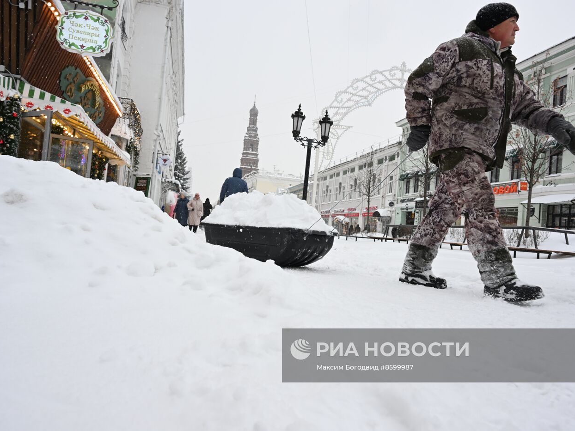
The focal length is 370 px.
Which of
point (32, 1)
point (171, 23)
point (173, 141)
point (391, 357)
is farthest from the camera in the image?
point (173, 141)

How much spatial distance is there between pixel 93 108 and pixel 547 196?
21284 mm

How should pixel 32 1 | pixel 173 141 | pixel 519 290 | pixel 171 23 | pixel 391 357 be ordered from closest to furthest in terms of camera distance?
pixel 391 357 → pixel 519 290 → pixel 32 1 → pixel 171 23 → pixel 173 141

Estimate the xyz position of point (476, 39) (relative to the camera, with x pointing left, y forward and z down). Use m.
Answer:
(-1.50, 2.95, -1.39)

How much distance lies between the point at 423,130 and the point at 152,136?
21.0m

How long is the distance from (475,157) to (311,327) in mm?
2049

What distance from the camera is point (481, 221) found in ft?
8.88

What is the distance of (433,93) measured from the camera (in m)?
2.97

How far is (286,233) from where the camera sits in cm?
391

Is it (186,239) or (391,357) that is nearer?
(391,357)

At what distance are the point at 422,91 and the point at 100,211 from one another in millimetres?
2581

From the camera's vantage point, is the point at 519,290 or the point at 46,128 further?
the point at 46,128

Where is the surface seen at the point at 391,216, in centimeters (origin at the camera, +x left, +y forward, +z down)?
(-959, 3415, 9)

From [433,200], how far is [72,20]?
9366mm

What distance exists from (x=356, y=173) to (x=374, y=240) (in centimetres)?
2567

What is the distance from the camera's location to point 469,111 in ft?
9.29

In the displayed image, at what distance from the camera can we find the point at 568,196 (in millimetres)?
18212

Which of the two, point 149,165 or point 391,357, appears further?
point 149,165

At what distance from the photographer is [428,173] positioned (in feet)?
68.9

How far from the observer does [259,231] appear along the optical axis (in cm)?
406

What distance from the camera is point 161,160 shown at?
76.8 feet

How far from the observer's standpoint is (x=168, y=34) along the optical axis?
22130 millimetres

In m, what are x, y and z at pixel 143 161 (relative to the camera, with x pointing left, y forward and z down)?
(8.53, 21.79, -3.18)
